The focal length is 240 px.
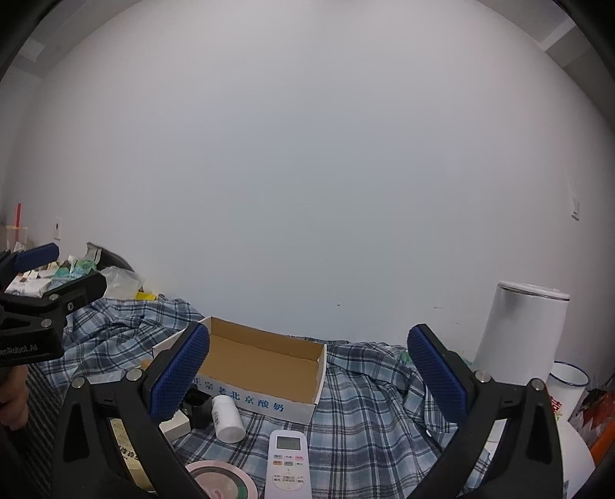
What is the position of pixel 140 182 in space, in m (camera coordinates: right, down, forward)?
(-0.472, -0.212, 0.525)

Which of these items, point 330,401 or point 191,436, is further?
point 330,401

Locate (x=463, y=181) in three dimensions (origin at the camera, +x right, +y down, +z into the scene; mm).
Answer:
(394, -189, 474)

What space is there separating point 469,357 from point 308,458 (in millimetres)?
558

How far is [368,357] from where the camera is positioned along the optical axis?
38.4cm

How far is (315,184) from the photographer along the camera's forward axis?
19.76 inches

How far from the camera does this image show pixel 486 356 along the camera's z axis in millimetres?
233

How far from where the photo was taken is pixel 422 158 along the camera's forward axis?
0.48m

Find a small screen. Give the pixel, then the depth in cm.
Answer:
[288,443], 19.0 cm

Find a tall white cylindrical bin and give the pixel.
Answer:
(519, 334)

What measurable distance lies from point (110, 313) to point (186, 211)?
0.31m

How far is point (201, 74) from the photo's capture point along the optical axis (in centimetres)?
48.4

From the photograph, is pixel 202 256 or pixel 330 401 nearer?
pixel 330 401

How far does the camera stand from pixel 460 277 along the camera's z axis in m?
0.50

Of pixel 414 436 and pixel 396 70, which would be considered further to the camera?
pixel 396 70

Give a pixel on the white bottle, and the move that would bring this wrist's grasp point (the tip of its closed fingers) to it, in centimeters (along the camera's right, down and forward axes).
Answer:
[227, 418], offset (-8.4, 13.4, 6.6)

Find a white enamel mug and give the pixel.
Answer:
(567, 388)

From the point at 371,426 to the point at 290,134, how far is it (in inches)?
22.53

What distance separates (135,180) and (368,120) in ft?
2.13

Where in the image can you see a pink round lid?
(219, 482)

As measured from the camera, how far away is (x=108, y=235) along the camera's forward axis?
0.55 meters

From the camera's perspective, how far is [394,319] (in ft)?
1.69
